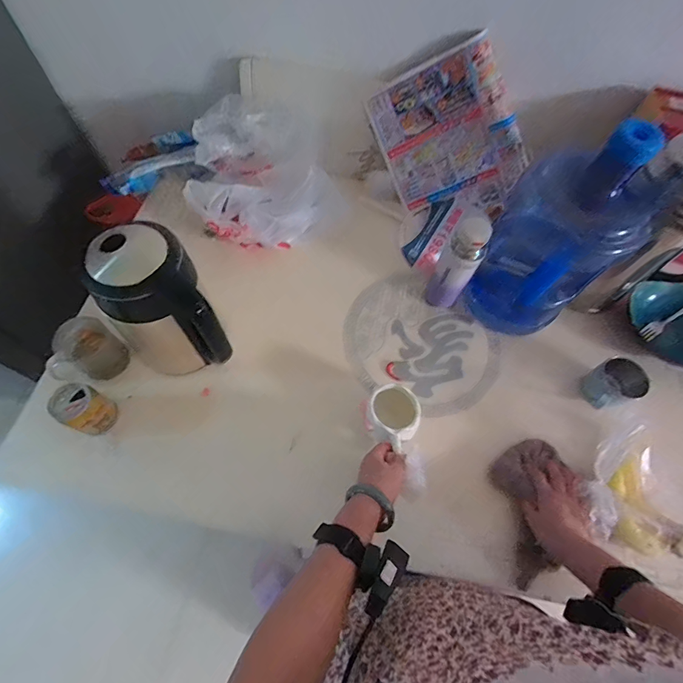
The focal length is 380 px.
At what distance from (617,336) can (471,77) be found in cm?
58.4

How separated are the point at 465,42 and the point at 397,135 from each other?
0.200m

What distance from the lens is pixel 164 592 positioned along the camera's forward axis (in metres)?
1.207

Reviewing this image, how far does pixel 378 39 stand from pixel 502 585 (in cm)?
97.9

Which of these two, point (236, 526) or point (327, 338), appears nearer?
point (236, 526)

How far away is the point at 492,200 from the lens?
0.863 meters

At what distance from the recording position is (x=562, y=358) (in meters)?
0.758

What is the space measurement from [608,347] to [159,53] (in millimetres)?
1229

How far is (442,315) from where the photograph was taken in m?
0.771

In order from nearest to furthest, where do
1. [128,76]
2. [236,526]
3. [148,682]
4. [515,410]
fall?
1. [236,526]
2. [515,410]
3. [128,76]
4. [148,682]

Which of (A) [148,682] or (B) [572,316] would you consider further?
(A) [148,682]

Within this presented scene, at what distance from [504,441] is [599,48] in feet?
2.222

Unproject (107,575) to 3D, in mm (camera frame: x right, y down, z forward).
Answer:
(-745, 745, 1209)

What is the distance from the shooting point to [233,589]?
3.972ft

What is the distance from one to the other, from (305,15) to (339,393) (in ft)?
2.538

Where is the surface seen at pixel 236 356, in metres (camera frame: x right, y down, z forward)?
(-0.194, 0.029, 0.705)

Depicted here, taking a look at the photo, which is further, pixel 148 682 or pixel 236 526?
pixel 148 682

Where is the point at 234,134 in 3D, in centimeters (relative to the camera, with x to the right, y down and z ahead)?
(-21.7, -42.0, 76.9)

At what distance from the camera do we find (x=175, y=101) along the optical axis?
39.88 inches

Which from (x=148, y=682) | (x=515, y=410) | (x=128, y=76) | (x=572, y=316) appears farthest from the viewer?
(x=148, y=682)

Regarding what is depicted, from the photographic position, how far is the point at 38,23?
844mm

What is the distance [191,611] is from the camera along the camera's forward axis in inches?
47.08

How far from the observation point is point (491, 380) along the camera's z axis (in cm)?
71.9
